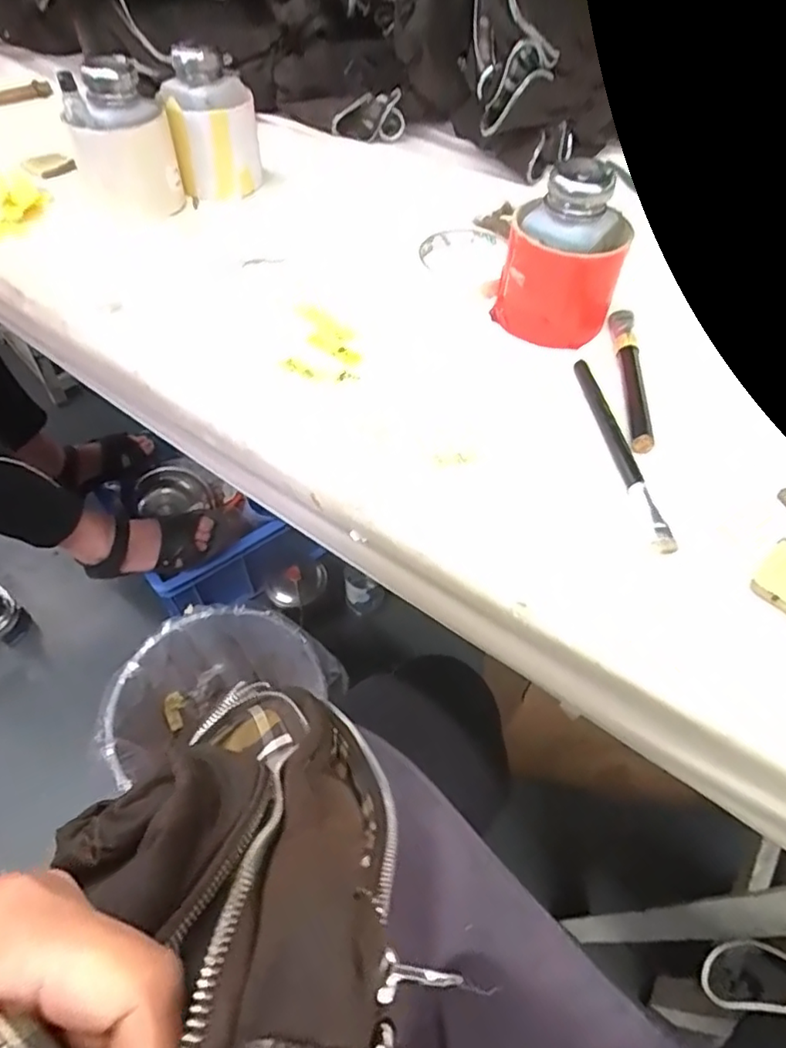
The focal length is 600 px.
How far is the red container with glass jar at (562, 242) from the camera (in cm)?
40.6
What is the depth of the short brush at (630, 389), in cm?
39.6
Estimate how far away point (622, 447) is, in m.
0.35
